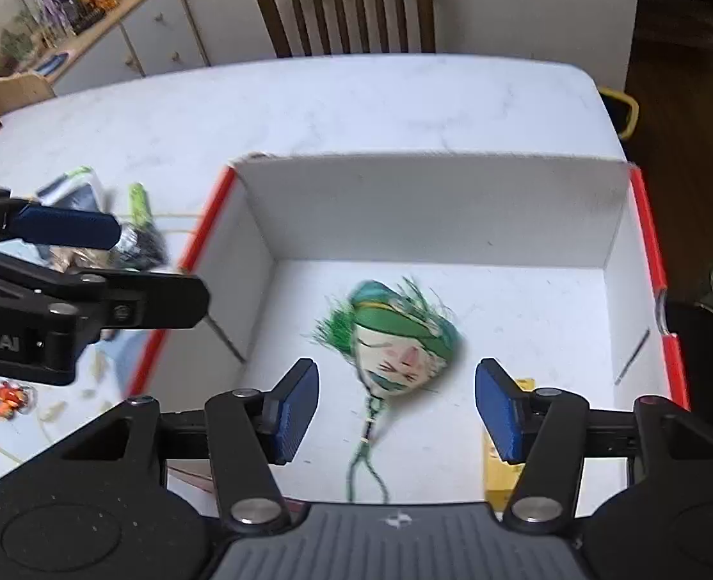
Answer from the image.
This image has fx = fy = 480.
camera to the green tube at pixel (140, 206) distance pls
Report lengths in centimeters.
Looks like 47.6 cm.
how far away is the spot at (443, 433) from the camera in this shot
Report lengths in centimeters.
About 29.9 cm from the camera.
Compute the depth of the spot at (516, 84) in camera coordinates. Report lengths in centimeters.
Approximately 49.9 cm.
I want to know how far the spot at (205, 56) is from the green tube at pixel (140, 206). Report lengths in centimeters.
Just about 110.2 cm.
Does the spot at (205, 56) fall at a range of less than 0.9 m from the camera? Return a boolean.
false
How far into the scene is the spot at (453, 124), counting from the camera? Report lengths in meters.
It's roughly 0.476 m from the lens.
